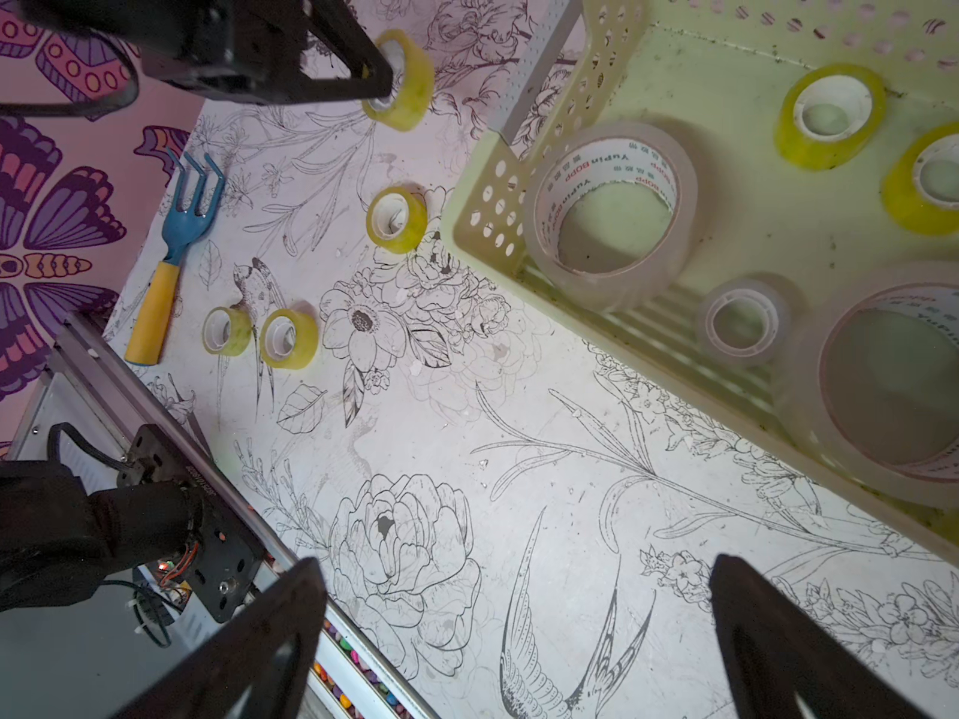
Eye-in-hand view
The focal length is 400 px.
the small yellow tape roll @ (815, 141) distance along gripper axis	18.3 centimeters
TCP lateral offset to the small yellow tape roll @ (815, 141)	Right 15.9 centimeters
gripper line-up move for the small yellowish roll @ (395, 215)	Left 10.5 centimeters / up 3.4 centimeters
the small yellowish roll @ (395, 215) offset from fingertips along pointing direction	28.2 centimeters
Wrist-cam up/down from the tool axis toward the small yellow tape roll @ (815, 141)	Up
